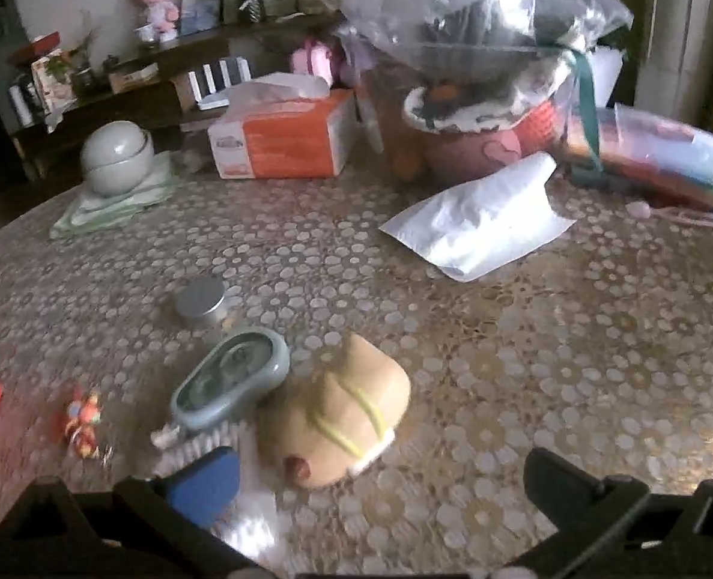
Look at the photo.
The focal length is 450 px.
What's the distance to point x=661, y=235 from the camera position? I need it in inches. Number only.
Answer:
12.9
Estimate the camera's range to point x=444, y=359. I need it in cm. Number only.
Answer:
26.1
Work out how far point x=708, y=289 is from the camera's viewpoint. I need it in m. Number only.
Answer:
0.276
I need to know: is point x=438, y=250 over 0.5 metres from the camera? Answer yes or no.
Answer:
no
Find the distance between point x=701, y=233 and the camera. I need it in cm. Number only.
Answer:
32.5
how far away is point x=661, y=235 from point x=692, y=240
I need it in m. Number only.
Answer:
0.034
